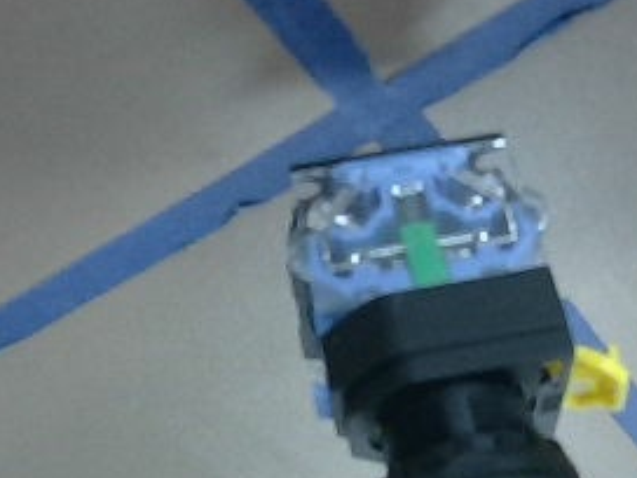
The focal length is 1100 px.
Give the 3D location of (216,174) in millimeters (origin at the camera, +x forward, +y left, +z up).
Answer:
(196, 17, 11)

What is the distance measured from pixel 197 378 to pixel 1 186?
6.5 centimetres

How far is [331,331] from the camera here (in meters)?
0.152

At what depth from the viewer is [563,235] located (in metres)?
0.218

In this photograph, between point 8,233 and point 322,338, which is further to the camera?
point 8,233

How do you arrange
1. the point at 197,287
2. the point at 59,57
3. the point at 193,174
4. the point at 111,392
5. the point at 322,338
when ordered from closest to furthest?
the point at 322,338
the point at 59,57
the point at 193,174
the point at 197,287
the point at 111,392

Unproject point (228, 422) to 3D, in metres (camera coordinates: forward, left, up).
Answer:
(0.251, 0.021, -0.042)

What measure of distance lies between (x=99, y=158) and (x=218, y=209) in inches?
0.92

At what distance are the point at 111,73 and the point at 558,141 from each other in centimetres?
7.9

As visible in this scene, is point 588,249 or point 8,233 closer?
point 8,233

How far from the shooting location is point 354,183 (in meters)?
0.160

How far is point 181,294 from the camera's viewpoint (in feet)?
0.711

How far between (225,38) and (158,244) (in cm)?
4.7

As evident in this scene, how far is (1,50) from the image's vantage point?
0.567ft

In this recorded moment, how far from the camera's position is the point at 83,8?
169 mm

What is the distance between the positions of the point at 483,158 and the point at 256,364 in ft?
0.299

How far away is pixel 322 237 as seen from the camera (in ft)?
0.513

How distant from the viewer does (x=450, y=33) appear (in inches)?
7.08

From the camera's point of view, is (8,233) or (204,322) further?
(204,322)

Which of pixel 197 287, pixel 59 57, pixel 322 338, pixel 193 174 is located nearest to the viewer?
pixel 322 338

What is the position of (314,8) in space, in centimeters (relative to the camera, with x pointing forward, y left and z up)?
(17.4, 0.0, 3.5)

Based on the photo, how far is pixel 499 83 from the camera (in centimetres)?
18.8

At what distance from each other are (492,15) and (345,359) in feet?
0.212
